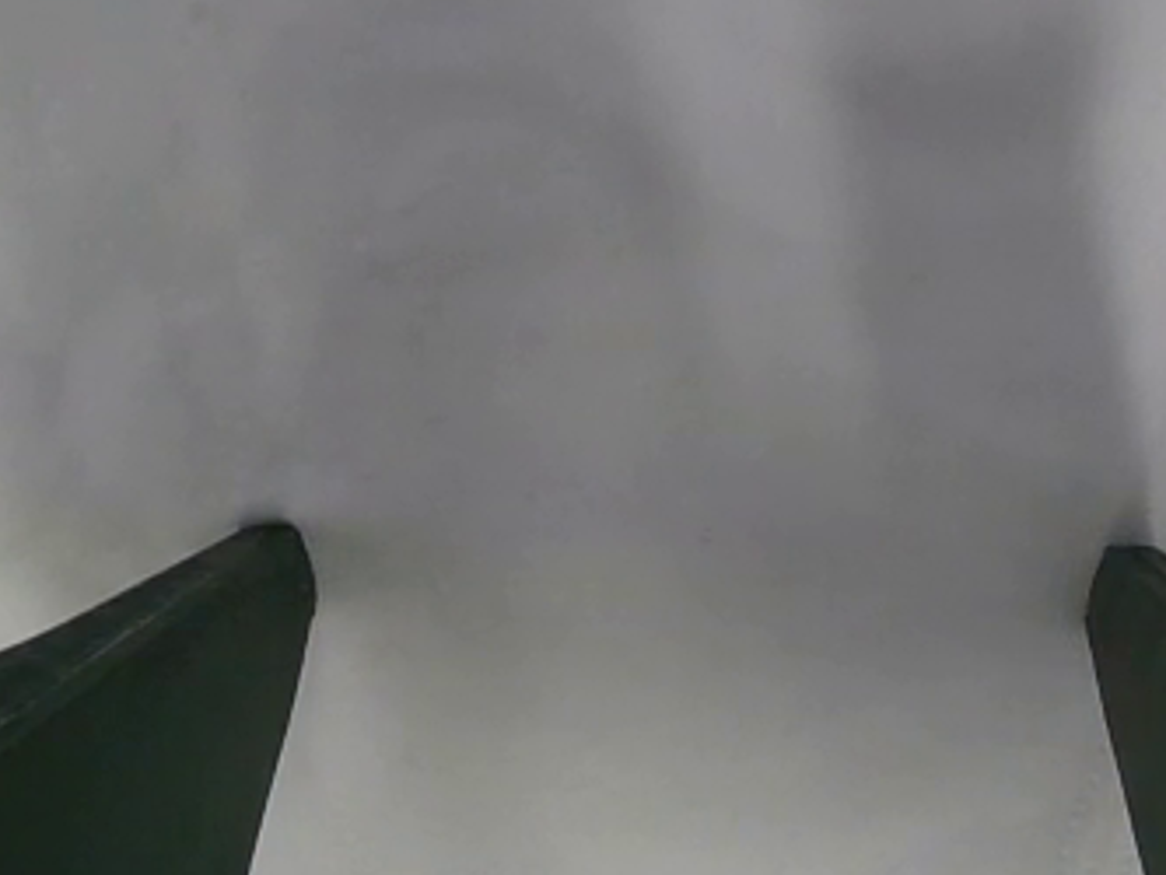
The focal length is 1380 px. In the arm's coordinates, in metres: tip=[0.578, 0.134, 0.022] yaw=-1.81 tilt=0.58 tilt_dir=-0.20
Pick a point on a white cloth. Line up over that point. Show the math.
White cloth: at (716, 110)
Where the gripper would land: (690, 569)
Error right in the image ~ 0.002 m
Error up in the image ~ 0.049 m
Image right, in the arm's axes = (cos(yaw), sin(yaw)) = (cos(-1.81), sin(-1.81)) = (-0.237, -0.972)
Image up, in the arm's axes = (-sin(yaw), cos(yaw)) = (0.972, -0.237)
Move = error right * image right + error up * image up = 0.002 * (-0.237, -0.972) + 0.049 * (0.972, -0.237) = (0.047, -0.014) m
New position = tip + move = (0.578, 0.134) + (0.047, -0.014) = (0.625, 0.120) m
Length of the move = sqrt(0.047**2 + (-0.014)**2) = 0.049 m
Lined up to begin with (within 0.02 m)? 0.049 >= 0.02, so no
